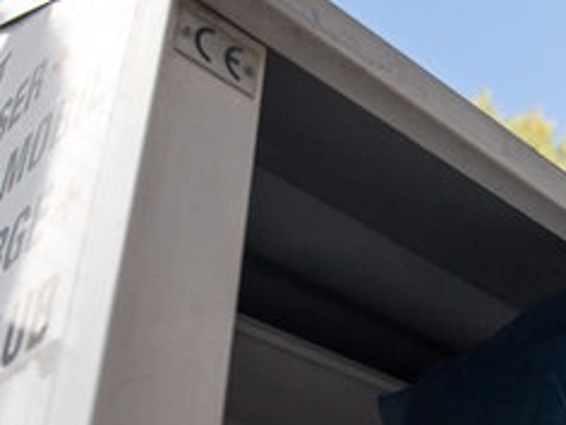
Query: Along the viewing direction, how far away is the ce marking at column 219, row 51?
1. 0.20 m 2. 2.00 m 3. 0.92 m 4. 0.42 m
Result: 3
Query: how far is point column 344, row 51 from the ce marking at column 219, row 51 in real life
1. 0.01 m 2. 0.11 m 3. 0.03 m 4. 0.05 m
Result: 2
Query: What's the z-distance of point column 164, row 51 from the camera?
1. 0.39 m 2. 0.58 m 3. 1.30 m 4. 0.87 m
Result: 4
